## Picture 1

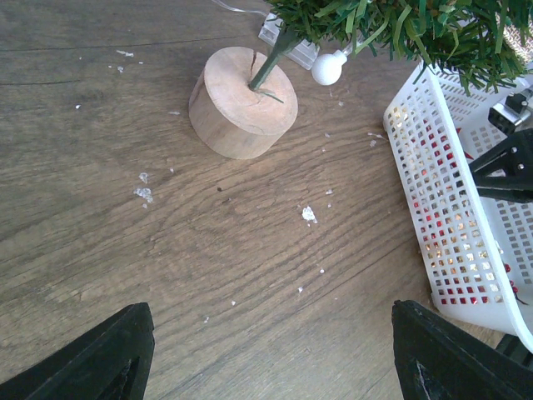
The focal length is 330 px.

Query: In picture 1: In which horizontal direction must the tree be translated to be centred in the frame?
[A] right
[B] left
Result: B
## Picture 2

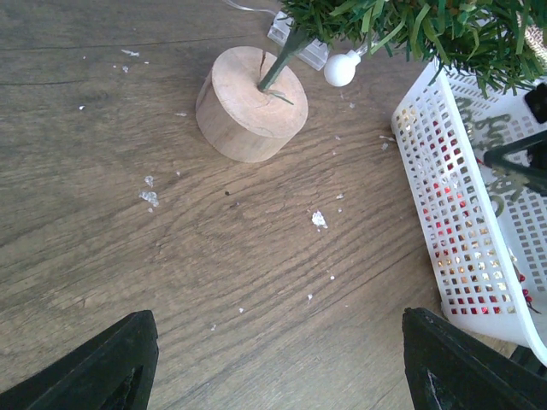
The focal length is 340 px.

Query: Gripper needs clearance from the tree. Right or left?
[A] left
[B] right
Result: A
